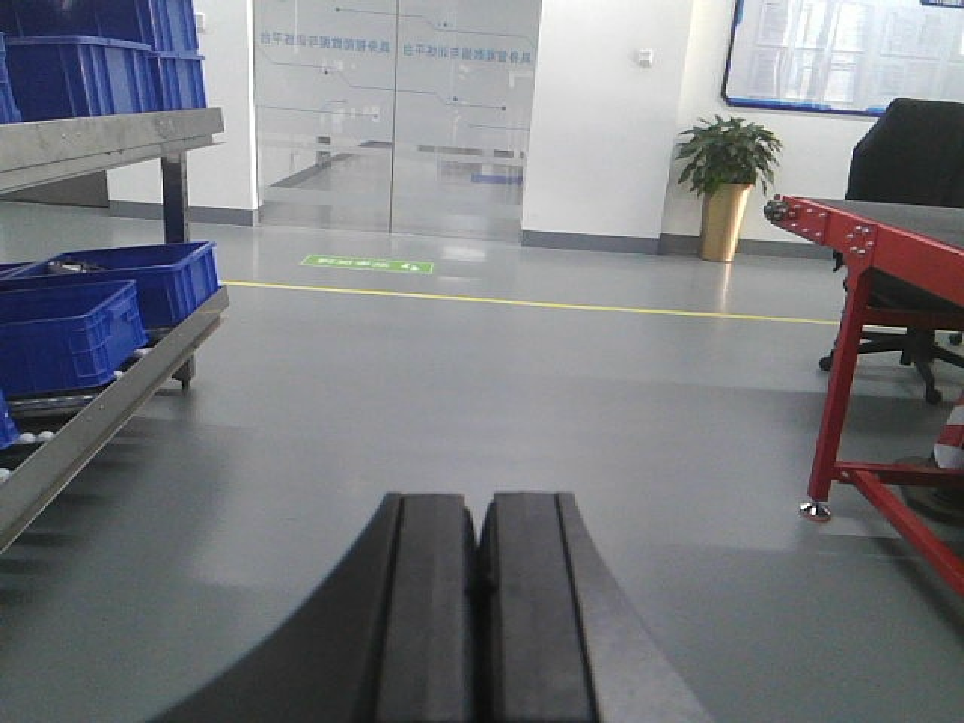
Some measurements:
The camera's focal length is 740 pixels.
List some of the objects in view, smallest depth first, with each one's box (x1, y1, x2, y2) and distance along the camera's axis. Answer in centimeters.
1. metal conveyor rack: [0, 108, 227, 553]; 114.5 cm
2. blue plastic crate: [8, 36, 157, 120]; 132.7 cm
3. blue plastic crate: [0, 282, 146, 396]; 151.5 cm
4. red metal workbench: [765, 196, 964, 596]; 154.9 cm
5. blue plastic crate: [151, 53, 206, 110]; 187.3 cm
6. blue plastic crate: [0, 241, 220, 330]; 192.3 cm
7. black office chair: [845, 98, 964, 404]; 299.2 cm

